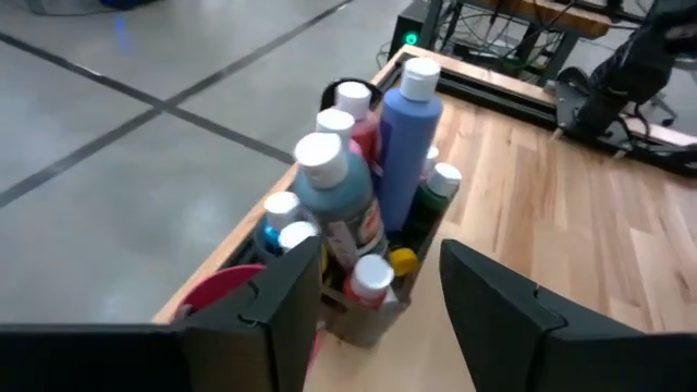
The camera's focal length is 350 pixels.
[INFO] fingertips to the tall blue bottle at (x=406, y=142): 0.198 m
